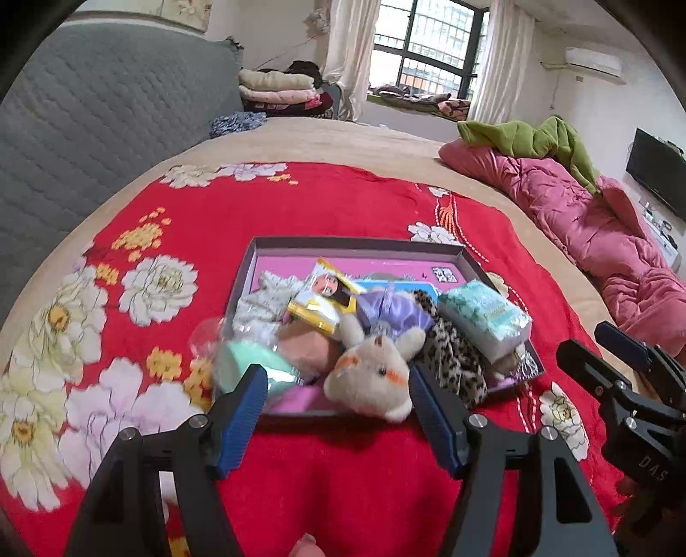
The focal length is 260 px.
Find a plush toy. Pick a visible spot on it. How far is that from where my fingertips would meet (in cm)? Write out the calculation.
Where the fingertips would meet: at (339, 368), depth ~ 13.1 cm
Plush toy: at (368, 379), depth ~ 15.6 cm
Ahead = object depth - fingertip depth = 15.6 - 13.1 = 2.5 cm
Right of the fingertips ~ 1.7 cm
Down from the fingertips ~ 1.4 cm
Straight-line distance = sqrt(ahead**2 + right**2 + down**2) = sqrt(2.5**2 + 1.7**2 + 1.4**2) = 3.3 cm
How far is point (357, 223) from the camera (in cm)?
40.9
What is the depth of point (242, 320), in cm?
22.3
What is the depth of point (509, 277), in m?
0.367
